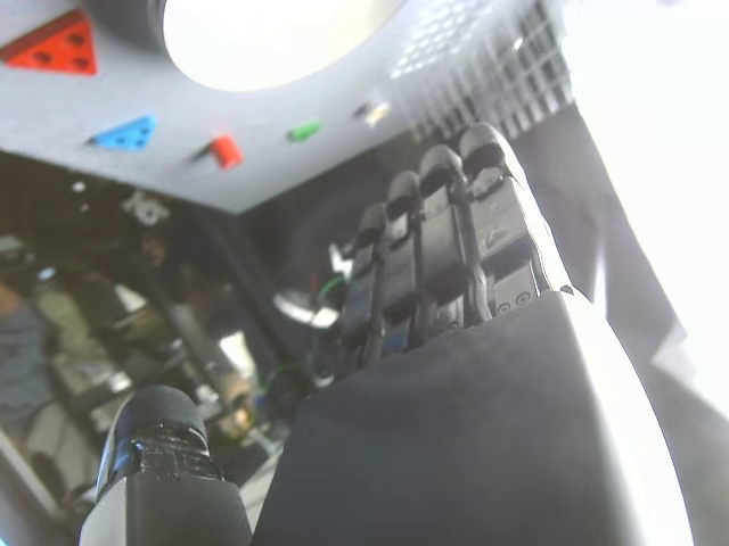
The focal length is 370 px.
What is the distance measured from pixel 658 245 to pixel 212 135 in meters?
0.629

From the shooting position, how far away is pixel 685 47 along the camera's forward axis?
400 millimetres

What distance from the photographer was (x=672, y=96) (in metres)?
0.440

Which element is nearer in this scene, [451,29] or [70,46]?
[70,46]

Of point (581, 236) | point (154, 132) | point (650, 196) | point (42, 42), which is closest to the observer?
point (42, 42)

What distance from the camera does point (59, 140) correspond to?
1.001 feet

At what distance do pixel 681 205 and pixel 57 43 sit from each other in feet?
2.141

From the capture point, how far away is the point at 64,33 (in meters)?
0.202

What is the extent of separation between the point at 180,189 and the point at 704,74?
68.9 cm

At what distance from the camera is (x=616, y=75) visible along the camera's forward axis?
481mm

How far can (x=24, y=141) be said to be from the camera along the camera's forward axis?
28.2 cm

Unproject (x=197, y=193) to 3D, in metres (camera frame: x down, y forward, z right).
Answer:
(-0.160, 0.622, -0.320)

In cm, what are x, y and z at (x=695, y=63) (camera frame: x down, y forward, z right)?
(-25.1, 40.0, 33.6)

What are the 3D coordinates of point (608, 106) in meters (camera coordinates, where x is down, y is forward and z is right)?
(-0.253, 0.509, 0.300)

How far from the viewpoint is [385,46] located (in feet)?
1.431

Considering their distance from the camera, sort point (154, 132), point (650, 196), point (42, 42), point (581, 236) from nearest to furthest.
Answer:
point (42, 42) → point (154, 132) → point (650, 196) → point (581, 236)

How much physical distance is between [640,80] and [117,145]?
59.0 centimetres

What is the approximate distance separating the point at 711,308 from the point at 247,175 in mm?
760

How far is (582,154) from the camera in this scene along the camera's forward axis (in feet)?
2.367

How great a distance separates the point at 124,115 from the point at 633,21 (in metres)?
0.548

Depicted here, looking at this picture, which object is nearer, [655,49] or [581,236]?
[655,49]

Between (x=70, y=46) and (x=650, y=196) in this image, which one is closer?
(x=70, y=46)

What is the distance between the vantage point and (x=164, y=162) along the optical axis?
1.466 feet
